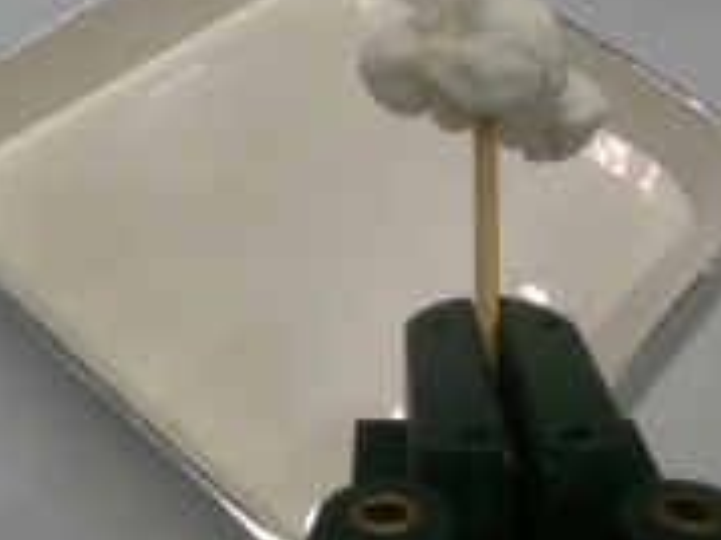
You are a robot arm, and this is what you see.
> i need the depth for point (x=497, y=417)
About 8.1 cm
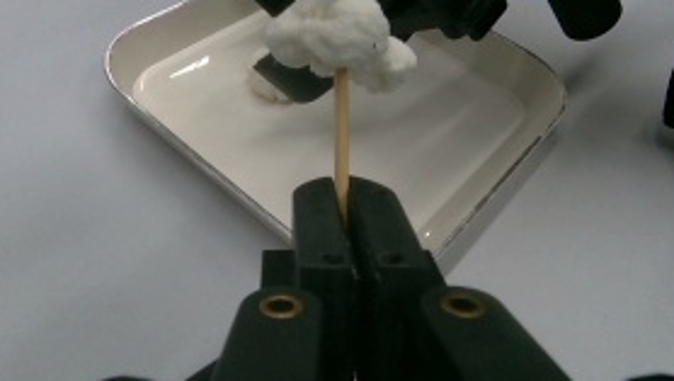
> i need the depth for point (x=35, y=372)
About 13.8 cm
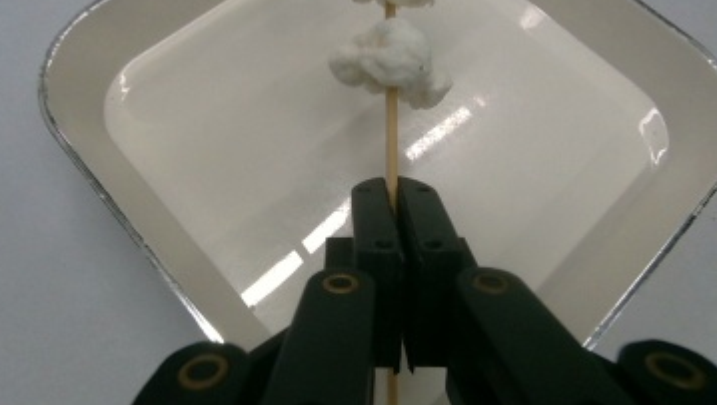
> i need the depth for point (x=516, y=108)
About 13.4 cm
